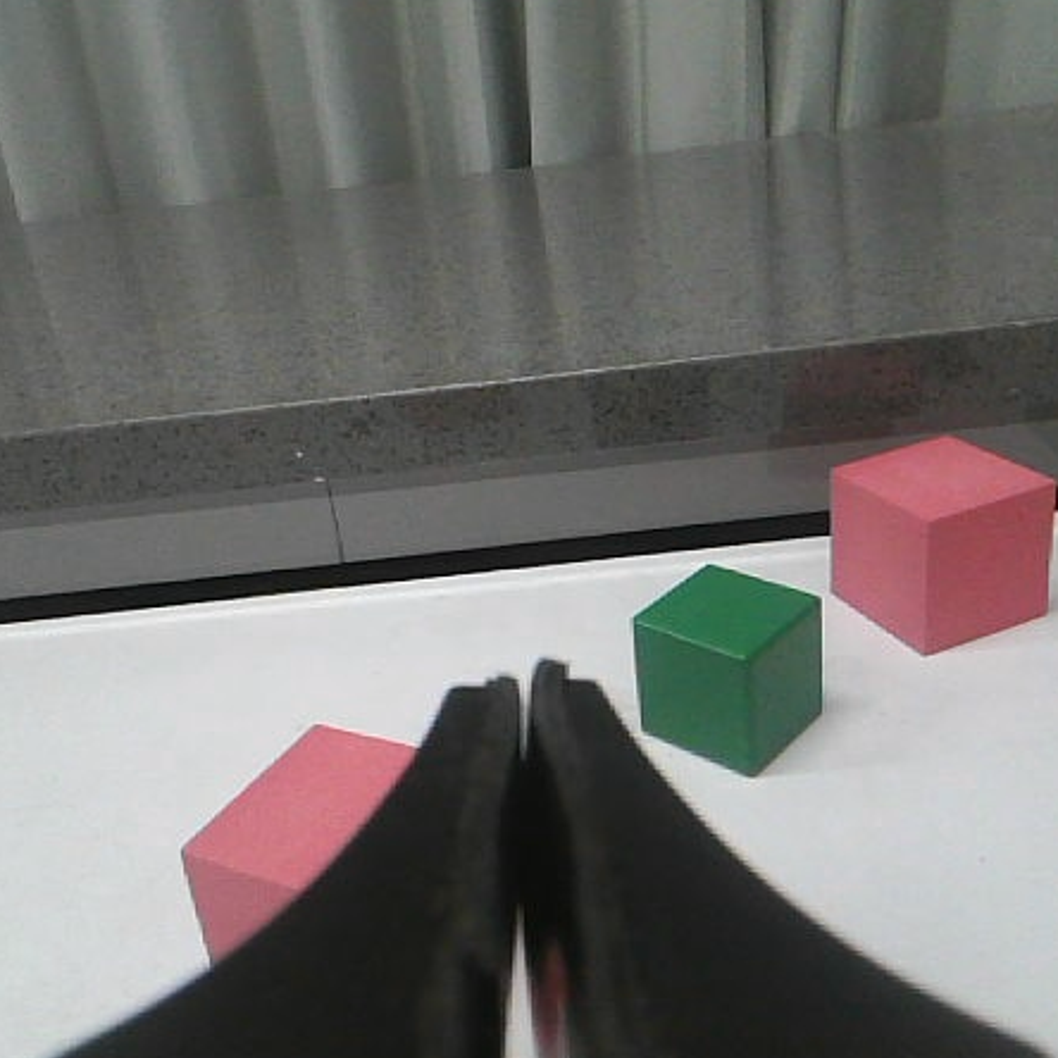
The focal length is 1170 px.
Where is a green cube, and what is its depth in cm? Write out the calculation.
Position in the image: (727, 642)
Edge pixels: (727, 570), (727, 766)
Apparent size = 766 - 570 = 196 px
Physical size ≈ 7.0 cm
Depth = focal length × physical size / apparent size = 1170 × 7.0 / 196 = 41.8 cm
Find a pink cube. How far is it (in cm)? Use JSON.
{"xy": [940, 523], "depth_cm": 43.6}
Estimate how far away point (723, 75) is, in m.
1.076
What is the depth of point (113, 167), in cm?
114.3
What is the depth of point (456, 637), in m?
0.511
